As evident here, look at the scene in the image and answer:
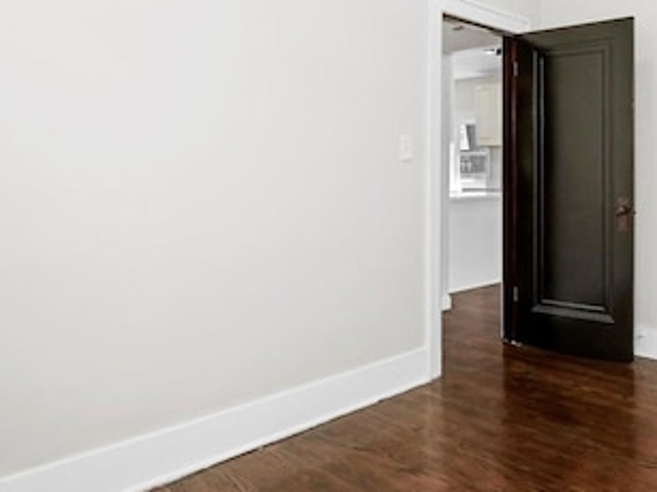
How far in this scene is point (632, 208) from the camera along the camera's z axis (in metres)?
3.34

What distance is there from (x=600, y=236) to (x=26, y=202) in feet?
10.0

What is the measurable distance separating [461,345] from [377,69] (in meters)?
2.07

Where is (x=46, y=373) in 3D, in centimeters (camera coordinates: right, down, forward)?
(-94, 41, 233)

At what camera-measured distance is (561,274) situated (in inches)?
148

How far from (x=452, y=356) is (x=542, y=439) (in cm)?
128

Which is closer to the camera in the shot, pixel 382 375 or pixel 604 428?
pixel 604 428

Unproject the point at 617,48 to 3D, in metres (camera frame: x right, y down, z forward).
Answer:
(1.83, -1.25, 3.28)

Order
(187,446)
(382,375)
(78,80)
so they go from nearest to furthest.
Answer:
1. (78,80)
2. (187,446)
3. (382,375)

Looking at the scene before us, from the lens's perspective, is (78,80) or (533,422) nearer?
(78,80)

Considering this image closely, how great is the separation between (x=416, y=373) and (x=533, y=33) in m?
2.37

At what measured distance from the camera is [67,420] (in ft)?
7.88

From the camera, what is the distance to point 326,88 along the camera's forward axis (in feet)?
9.46

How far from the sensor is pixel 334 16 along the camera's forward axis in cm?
286

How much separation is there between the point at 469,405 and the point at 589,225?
1432 millimetres

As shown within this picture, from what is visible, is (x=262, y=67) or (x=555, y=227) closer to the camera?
(x=262, y=67)

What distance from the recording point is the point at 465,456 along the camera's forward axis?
255cm

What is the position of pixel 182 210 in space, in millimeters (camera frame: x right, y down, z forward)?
(-566, -163, 2545)

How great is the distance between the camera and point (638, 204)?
11.6ft

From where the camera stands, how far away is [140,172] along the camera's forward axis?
243 centimetres

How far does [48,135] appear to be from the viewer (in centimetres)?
223

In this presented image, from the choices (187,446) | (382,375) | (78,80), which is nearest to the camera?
(78,80)

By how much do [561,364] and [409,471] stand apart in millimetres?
1598
